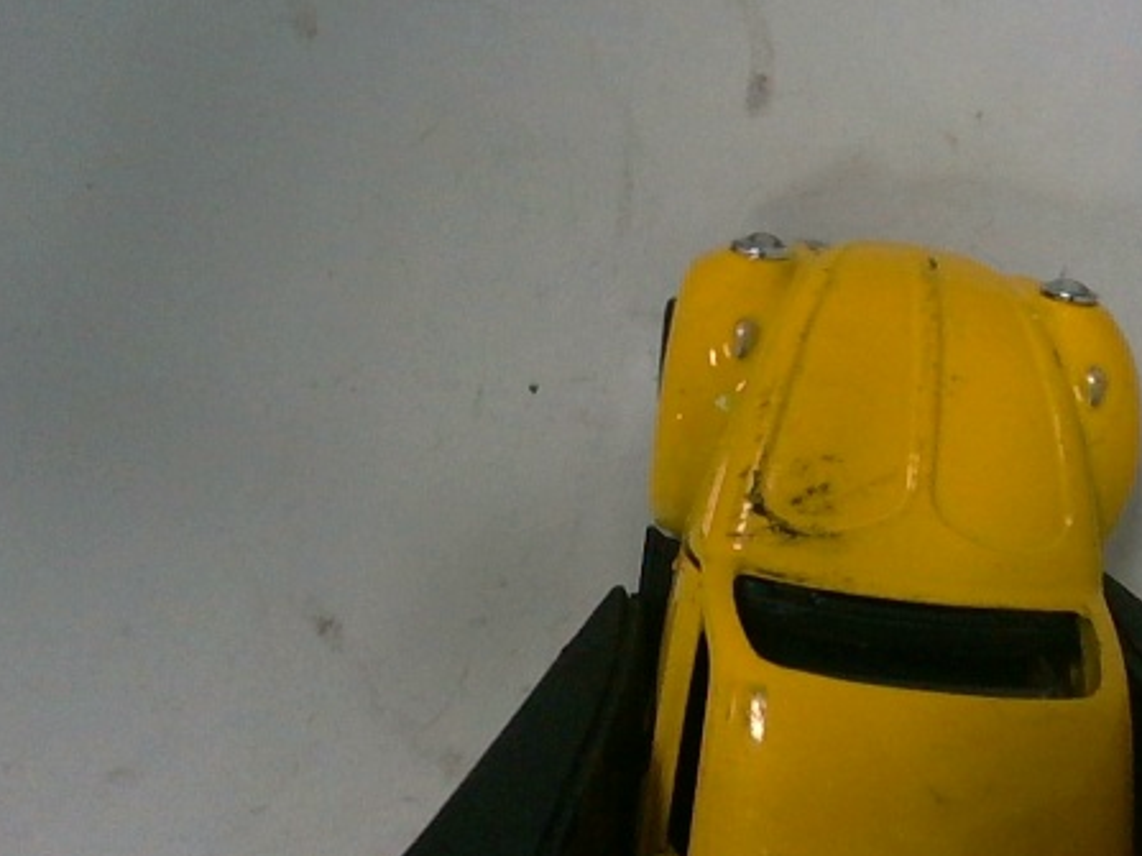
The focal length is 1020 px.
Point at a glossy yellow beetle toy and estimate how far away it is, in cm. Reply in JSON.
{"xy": [898, 450], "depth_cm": 8.7}
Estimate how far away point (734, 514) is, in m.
0.085
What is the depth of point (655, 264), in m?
0.123
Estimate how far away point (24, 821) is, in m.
0.107
